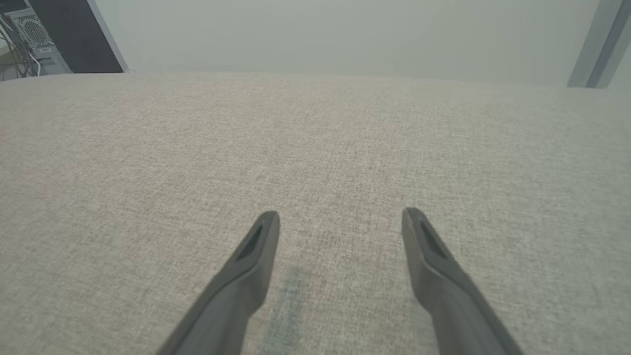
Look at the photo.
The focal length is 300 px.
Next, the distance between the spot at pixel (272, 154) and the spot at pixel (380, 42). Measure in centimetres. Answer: 41.5 cm.
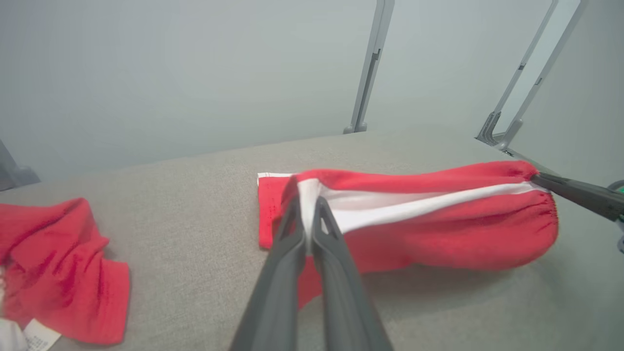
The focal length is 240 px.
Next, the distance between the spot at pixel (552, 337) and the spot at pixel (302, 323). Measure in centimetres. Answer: 27.7 cm.
